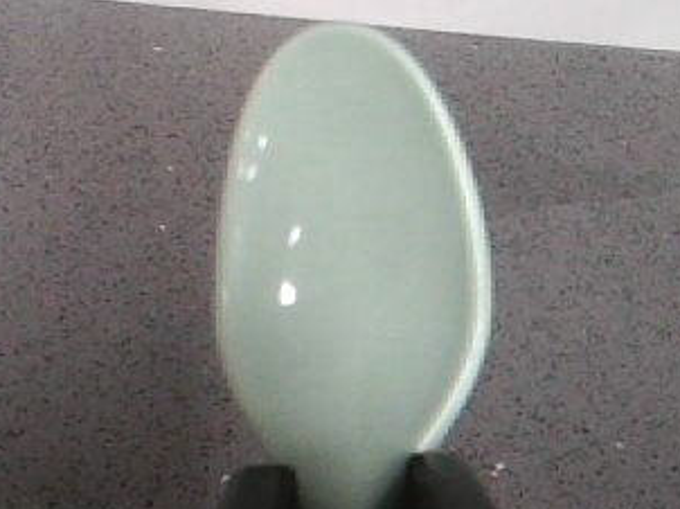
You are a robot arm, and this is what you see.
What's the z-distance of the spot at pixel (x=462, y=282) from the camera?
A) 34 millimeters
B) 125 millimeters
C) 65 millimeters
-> B) 125 millimeters
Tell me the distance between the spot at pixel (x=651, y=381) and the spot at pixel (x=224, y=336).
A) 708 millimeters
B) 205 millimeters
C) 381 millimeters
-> C) 381 millimeters
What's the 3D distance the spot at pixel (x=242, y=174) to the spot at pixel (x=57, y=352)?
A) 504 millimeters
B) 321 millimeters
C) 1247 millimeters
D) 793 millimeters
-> B) 321 millimeters
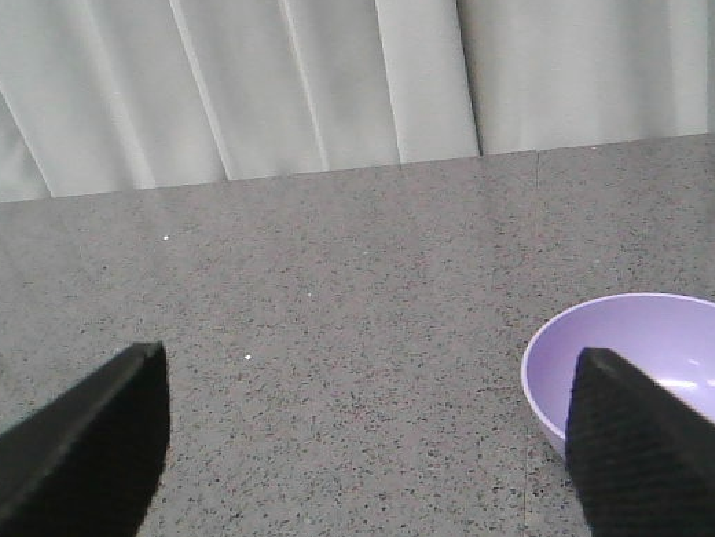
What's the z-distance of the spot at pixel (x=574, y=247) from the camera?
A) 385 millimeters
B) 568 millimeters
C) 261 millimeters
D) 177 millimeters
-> B) 568 millimeters
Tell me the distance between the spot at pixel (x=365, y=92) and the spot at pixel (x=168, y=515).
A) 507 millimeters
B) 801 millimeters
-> A) 507 millimeters
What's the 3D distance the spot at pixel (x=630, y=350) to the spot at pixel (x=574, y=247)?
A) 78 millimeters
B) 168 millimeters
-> B) 168 millimeters
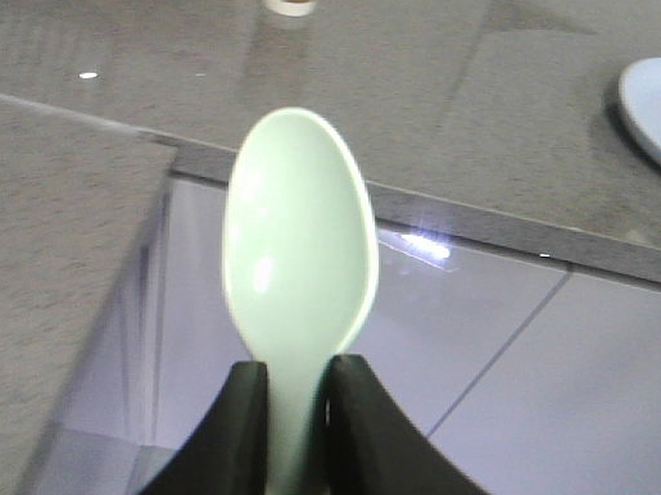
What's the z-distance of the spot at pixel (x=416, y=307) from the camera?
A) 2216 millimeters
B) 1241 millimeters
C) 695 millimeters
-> C) 695 millimeters
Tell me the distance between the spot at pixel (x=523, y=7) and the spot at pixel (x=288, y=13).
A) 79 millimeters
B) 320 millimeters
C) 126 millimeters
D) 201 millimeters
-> B) 320 millimeters
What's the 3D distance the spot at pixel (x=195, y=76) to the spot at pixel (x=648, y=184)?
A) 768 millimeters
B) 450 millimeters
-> B) 450 millimeters
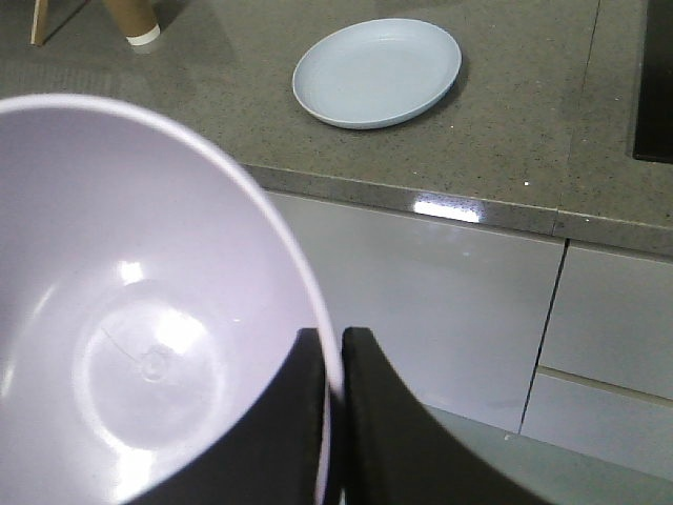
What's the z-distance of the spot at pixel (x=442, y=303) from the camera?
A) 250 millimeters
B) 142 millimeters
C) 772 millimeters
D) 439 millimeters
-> C) 772 millimeters
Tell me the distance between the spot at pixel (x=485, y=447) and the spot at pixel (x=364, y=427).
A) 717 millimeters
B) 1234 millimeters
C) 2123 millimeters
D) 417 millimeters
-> B) 1234 millimeters
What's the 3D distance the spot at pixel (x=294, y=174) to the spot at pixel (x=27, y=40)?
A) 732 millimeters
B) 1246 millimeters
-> A) 732 millimeters
